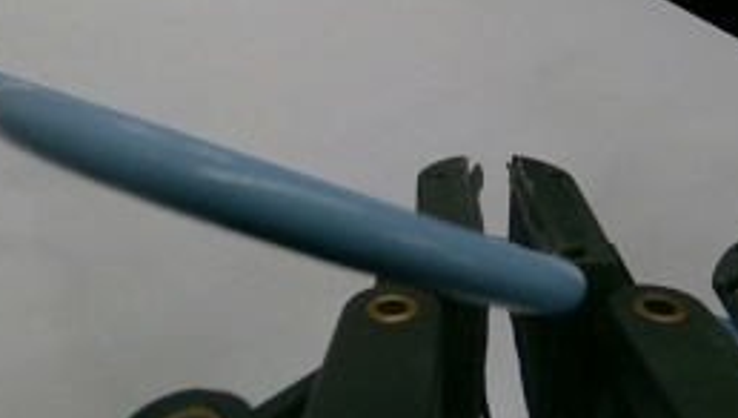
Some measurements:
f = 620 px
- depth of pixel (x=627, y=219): 260 mm
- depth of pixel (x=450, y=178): 103 mm
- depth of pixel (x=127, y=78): 267 mm
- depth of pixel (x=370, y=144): 265 mm
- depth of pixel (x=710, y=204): 279 mm
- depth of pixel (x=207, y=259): 207 mm
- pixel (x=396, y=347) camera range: 67 mm
